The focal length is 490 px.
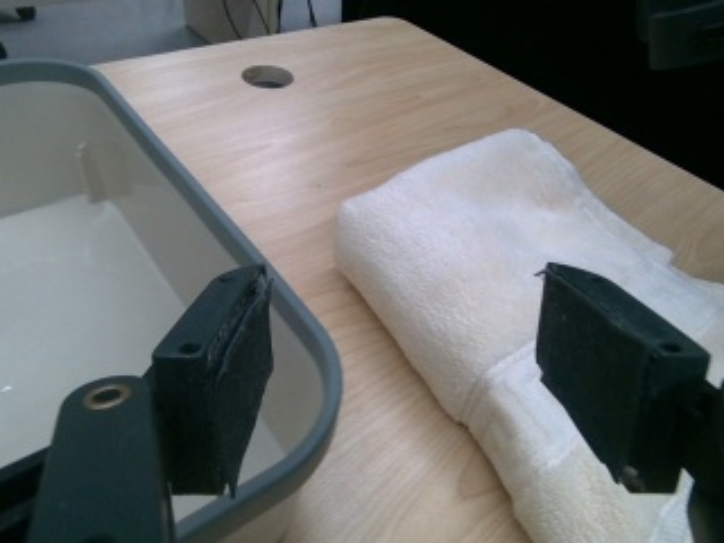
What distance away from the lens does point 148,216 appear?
0.264 m

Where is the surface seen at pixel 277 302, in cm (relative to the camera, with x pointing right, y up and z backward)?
(-3.0, -1.1, -17.3)

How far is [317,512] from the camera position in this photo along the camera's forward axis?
8.04 inches

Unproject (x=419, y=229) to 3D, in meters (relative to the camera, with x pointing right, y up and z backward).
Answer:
(0.029, 0.022, -0.254)

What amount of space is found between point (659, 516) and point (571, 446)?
0.040 metres

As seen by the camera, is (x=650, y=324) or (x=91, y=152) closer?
(x=650, y=324)

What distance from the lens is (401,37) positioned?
587 millimetres

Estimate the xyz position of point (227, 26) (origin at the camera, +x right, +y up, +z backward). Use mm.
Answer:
(-474, 862, -1711)

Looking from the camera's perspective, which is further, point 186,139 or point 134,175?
point 186,139

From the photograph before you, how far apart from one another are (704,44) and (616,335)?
8.14 inches

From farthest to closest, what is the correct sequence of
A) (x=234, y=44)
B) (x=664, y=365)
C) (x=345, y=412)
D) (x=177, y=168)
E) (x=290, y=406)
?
(x=234, y=44), (x=345, y=412), (x=177, y=168), (x=290, y=406), (x=664, y=365)

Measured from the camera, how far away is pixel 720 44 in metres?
0.212

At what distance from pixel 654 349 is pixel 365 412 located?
0.185m

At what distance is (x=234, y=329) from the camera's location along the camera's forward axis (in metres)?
0.081

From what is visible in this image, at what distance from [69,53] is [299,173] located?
1.699 meters

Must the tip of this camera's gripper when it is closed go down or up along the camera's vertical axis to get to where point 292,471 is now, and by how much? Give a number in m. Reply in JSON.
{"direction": "down", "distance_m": 0.044}

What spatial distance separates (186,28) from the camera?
1.886 meters

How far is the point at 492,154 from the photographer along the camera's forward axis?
307 mm

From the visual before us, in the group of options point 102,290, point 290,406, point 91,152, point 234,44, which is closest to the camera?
point 290,406

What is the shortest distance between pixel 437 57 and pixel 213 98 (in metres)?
0.267

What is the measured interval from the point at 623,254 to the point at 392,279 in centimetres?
13.7

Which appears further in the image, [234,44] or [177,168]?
[234,44]

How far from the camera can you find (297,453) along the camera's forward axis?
0.423ft

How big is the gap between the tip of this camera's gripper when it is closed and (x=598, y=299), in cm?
4.4

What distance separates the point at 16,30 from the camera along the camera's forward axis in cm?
167.8

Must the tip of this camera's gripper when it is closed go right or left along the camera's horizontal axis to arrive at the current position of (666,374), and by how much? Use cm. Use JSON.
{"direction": "right", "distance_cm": 3.5}

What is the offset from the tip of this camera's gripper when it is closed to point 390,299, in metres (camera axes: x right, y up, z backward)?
(0.006, -0.007, -0.135)
